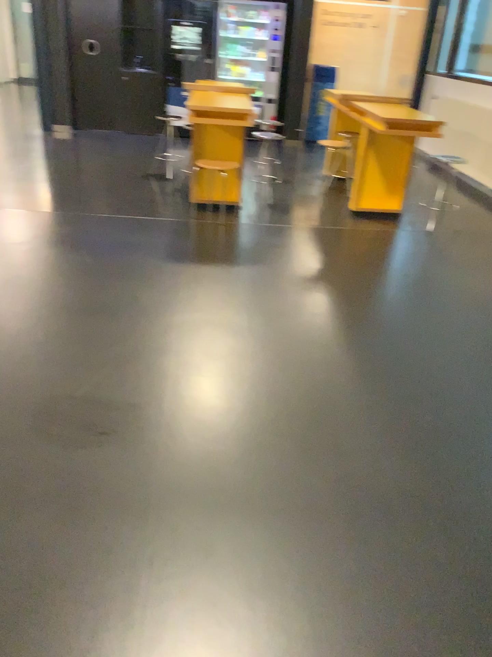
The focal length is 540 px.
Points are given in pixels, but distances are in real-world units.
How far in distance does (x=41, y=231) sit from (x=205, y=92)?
69.5 inches

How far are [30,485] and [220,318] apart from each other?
56.1 inches

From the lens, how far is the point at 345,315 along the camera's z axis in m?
3.14

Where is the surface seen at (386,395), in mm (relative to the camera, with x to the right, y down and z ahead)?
(639, 332, 2451)

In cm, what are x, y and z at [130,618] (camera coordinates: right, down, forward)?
(-30, 78, 144)

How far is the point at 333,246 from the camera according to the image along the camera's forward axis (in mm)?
4195

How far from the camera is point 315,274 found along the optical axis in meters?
3.67

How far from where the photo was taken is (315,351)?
276 centimetres

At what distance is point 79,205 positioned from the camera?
15.4ft

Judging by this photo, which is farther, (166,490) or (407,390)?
(407,390)

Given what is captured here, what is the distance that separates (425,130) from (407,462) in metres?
3.30

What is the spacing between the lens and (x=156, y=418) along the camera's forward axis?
7.16ft

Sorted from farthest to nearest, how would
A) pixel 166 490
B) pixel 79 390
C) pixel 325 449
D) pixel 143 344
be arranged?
pixel 143 344 → pixel 79 390 → pixel 325 449 → pixel 166 490

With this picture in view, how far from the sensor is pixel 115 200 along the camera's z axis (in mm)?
4891

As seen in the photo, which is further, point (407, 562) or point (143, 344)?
point (143, 344)

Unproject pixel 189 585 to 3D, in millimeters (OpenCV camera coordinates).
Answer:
(-156, 743, 1536)

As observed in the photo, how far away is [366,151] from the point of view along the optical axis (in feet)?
15.9

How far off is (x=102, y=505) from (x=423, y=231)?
3774 millimetres

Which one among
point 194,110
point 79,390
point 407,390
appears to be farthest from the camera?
point 194,110

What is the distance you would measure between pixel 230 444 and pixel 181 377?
493 mm

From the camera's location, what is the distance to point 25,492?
70.7 inches

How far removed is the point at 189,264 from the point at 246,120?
5.41ft
